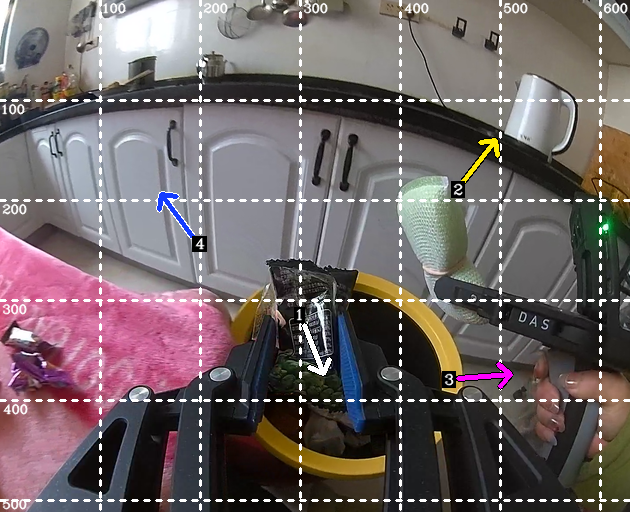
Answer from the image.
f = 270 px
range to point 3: 31.2 inches
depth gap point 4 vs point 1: 23.6 inches
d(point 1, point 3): 44.1 inches
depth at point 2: 16.7 inches
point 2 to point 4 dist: 34.6 inches
